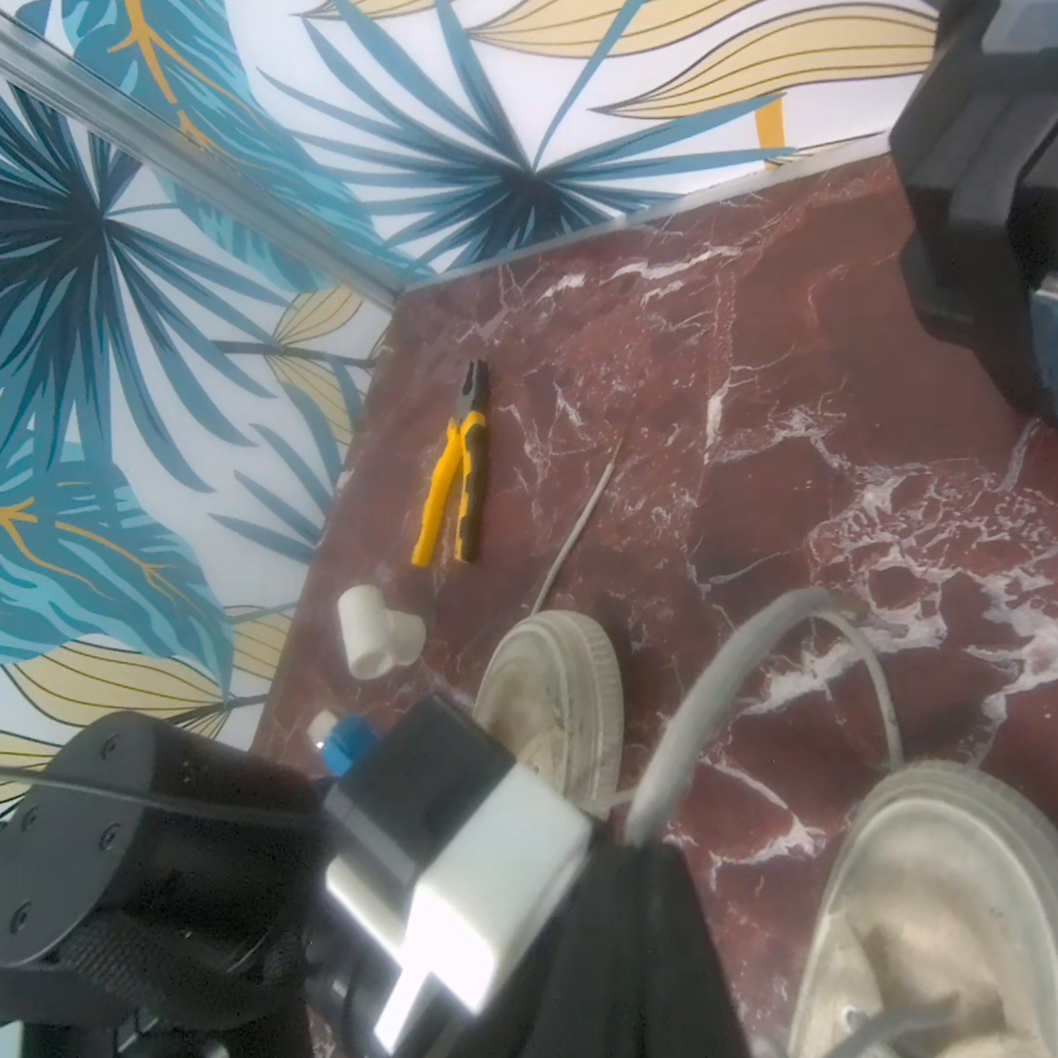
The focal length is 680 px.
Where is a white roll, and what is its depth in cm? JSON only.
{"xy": [382, 635], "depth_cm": 51.4}
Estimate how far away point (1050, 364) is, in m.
0.219
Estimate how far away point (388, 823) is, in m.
0.125
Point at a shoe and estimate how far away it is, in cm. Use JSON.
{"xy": [957, 953], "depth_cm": 24.3}
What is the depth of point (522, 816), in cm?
13.2
